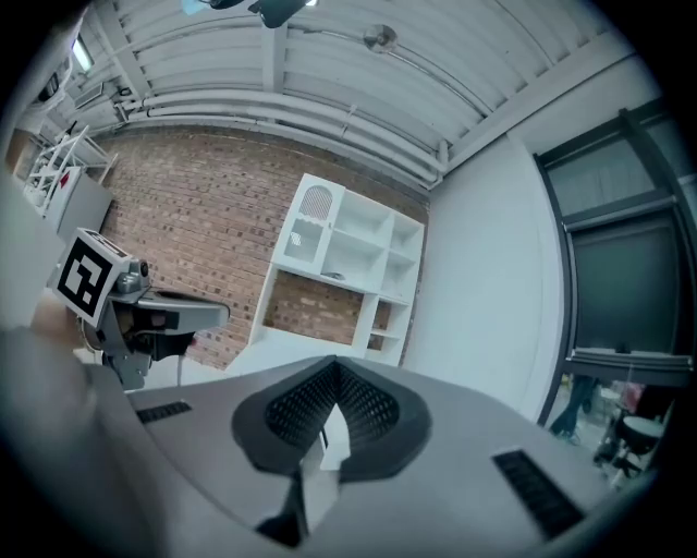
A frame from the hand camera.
proximity winner the spot at (451, 174) vs the spot at (215, 241)	The spot at (215, 241)
proximity winner the spot at (326, 363) vs the spot at (388, 362)	The spot at (326, 363)
line length the spot at (215, 241) to the spot at (388, 362)	1636 millimetres
the spot at (402, 307) distance from lens	1196 millimetres
d(the spot at (271, 288), the spot at (402, 307))	980 millimetres
the spot at (271, 288) depth	1138 millimetres
depth reading for the spot at (254, 243)	1171 millimetres
measured distance the spot at (254, 243) to the spot at (451, 174)	2017 millimetres
